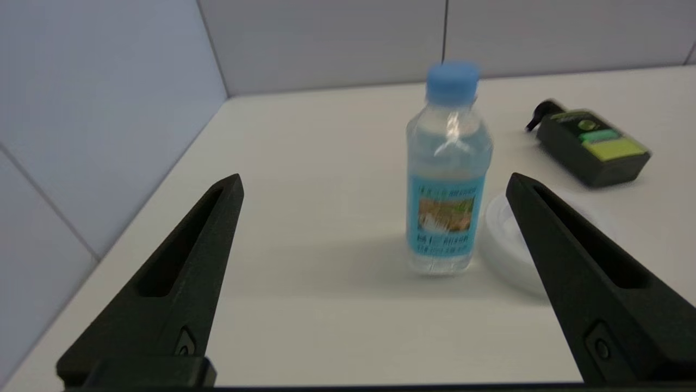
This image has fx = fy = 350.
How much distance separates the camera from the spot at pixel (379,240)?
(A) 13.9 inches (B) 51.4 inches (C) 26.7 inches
(A) 13.9 inches
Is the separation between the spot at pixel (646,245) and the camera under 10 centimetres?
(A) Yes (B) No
(B) No
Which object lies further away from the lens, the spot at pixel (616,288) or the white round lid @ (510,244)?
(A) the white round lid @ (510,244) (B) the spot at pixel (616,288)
(A) the white round lid @ (510,244)
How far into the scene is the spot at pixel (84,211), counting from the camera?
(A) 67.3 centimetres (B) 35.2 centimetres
(B) 35.2 centimetres
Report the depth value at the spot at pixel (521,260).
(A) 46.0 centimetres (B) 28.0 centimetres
(B) 28.0 centimetres
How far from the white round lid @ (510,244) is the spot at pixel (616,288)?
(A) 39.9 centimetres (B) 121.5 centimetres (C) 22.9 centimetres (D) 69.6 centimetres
(C) 22.9 centimetres
